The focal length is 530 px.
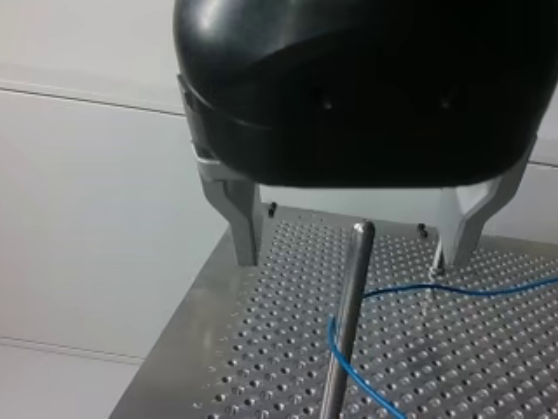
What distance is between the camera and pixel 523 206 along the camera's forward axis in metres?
1.181

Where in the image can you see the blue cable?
[490, 292]

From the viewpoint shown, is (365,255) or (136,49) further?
(136,49)

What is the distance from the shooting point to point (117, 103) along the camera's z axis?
1.218 meters

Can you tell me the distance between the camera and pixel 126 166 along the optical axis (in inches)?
49.65

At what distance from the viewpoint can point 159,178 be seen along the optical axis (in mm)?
1262

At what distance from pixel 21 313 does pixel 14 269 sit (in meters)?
0.126

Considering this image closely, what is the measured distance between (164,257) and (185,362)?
96.3 cm

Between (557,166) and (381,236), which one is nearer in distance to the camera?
(381,236)

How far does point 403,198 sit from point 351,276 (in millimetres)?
992

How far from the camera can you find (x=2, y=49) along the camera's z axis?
1437mm

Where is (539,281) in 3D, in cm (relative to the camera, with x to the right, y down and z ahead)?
(30.1, 8.4, 59.4)

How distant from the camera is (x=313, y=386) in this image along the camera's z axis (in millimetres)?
378

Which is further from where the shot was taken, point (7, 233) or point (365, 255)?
point (7, 233)

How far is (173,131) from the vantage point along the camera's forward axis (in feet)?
4.010

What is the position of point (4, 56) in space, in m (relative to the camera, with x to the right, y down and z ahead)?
(-0.711, -0.395, 1.442)

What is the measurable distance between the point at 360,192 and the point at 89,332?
80.3 cm

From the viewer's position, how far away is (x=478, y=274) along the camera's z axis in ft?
1.968
